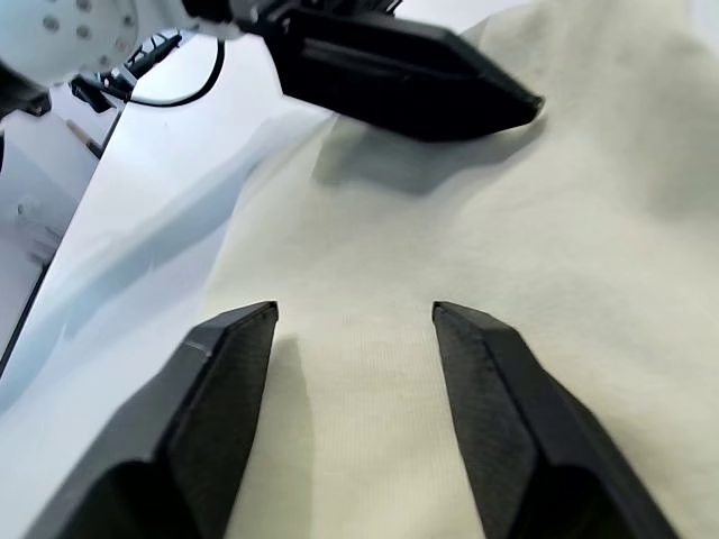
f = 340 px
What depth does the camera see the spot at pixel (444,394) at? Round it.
The range from the camera to the spot at pixel (444,394) is 9 centimeters.

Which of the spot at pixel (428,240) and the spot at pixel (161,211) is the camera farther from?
Of the spot at pixel (428,240) and the spot at pixel (161,211), the more remote from the camera is the spot at pixel (161,211).

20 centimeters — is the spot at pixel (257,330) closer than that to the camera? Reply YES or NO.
YES

